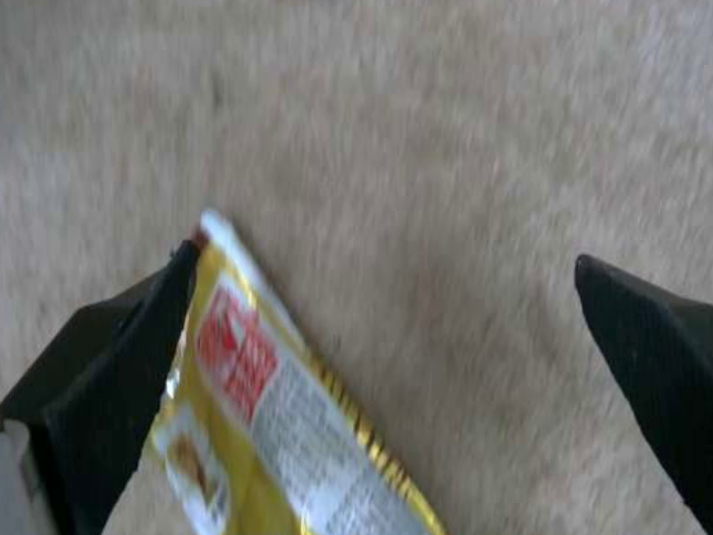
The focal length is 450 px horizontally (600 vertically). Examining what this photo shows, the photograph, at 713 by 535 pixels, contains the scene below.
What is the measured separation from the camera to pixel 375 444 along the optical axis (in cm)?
15.9

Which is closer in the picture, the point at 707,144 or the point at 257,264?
the point at 257,264

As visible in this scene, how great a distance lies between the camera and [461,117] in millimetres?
175

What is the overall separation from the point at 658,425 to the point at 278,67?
0.467 feet

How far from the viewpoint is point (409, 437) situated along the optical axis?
0.534 feet

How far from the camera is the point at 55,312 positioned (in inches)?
5.78

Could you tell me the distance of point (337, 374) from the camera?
16.0 centimetres

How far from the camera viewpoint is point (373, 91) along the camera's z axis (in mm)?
170

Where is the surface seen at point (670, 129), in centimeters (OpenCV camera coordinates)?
(13.6, -4.5, 19.1)

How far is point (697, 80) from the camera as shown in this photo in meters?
0.195

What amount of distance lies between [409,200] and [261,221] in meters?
0.055

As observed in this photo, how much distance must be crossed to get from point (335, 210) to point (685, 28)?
169 millimetres

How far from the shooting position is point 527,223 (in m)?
0.177

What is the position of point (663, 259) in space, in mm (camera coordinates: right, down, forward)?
(129, -2, 186)

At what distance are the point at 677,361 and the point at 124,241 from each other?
0.519 ft

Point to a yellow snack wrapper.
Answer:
[280, 424]
